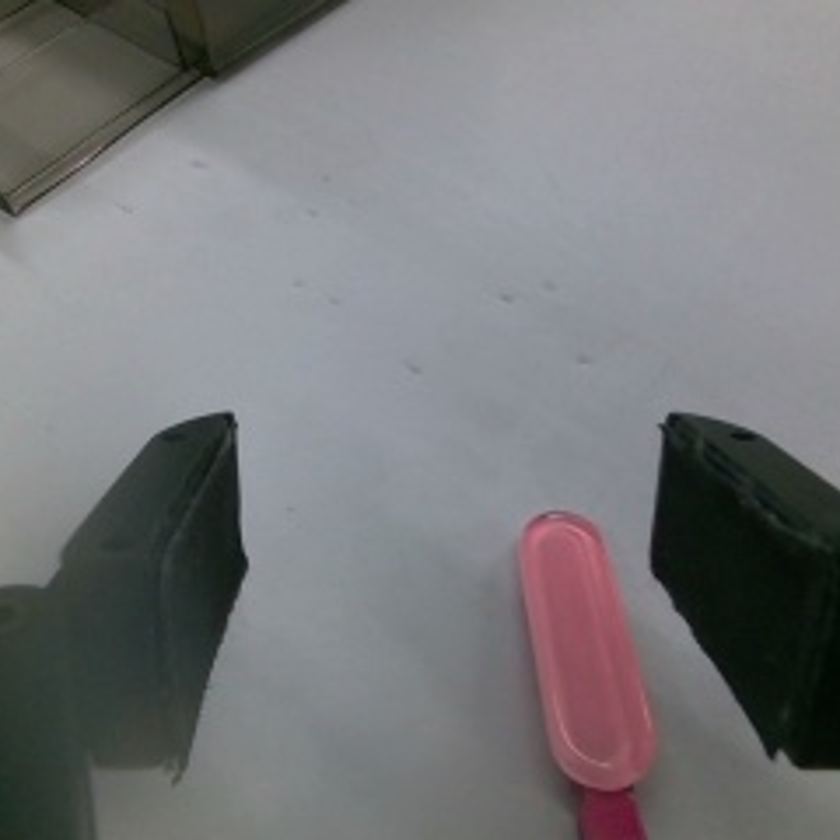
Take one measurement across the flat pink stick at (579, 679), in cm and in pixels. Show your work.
Physical size ≈ 1.5 cm
Endpoints: (542, 689), (637, 665)
Apparent size = sqrt((637 - 542)^2 + (689 - 665)^2) = 98 px
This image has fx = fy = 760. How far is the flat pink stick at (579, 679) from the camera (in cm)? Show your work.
Depth = focal length * physical size / apparent size = 760 * 1.5 / 98 = 11.6 cm
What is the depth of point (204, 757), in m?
0.120
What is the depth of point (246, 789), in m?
0.117
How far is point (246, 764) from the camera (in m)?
0.119
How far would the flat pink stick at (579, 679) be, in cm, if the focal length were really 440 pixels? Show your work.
Depth = focal length * physical size / apparent size = 440 * 1.5 / 98 = 6.7 cm
